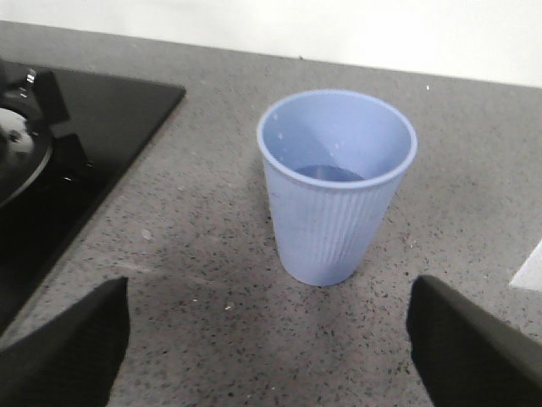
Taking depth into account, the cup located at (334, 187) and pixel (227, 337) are 121mm apart.
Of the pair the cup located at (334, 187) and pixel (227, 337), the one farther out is pixel (227, 337).
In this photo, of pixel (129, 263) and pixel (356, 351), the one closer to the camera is pixel (356, 351).
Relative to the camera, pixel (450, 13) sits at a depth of 412mm.
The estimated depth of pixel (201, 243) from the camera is 297mm.
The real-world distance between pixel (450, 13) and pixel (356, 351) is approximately 341mm.
